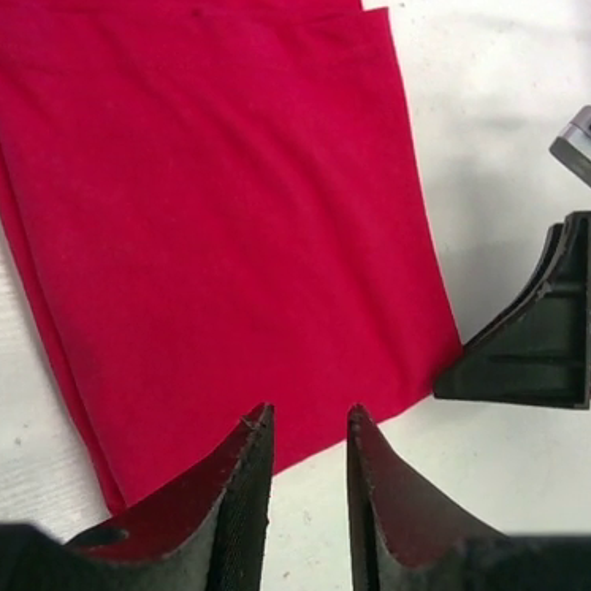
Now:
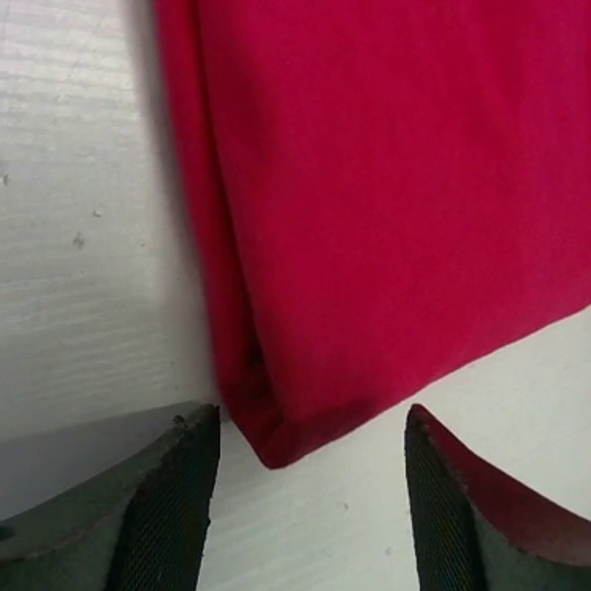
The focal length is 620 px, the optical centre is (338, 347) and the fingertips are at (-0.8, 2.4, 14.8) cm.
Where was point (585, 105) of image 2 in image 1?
[347, 289]
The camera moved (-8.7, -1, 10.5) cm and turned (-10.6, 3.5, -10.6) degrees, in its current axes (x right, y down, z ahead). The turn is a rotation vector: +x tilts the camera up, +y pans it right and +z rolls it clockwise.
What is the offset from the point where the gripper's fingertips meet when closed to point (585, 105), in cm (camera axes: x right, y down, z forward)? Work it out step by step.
Match in image 1: (347, 289)
Lens distortion: small
Without the rotation = (347, 289) rotated by (10.6, -3.5, 10.6) degrees = (331, 170)
Parallax in x = 331 - 585 = -254 px
Pixels from centre = 331 - 338 = -7 px
Depth = (focal length · move right - pixels from centre · move ahead) / parallax = (620 · (-8.7) - (-7) · 10.5) / (-254) = (-5394 - (-73.5)) / (-254) = -5320.5 / (-254) = 20.9 cm
Right of the camera = (x - centre x) · depth / focal length = (585 - 338) · 20.9 / 620 = 8.3 cm
Down from the camera = (y - centre y) · depth / focal length = (105 - 347) · 20.9 / 620 = -8.2 cm
From the fingertips = (right, down, depth) - fingertips = (8.3, -8.2, 20.9) - (-0.8, 2.4, 14.8) = (9.1, -10.6, 6.1) cm
Would closing now pinch that exact spot? no
